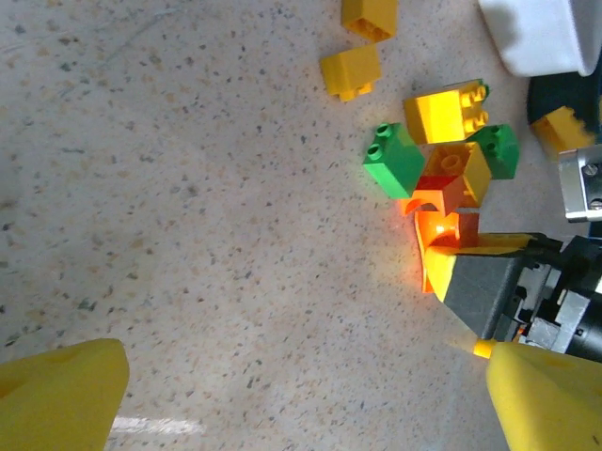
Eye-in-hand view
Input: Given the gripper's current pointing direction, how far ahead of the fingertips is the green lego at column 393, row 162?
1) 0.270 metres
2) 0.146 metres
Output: 2
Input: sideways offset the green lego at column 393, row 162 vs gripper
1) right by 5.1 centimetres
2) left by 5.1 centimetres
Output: 1
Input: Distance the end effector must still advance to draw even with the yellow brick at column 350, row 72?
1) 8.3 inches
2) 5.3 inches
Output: 2
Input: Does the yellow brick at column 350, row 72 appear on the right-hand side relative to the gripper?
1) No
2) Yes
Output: 2
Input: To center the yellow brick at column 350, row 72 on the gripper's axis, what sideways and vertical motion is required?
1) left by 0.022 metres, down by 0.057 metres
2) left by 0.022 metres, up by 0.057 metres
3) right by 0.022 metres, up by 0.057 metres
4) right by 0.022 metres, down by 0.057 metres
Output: 3
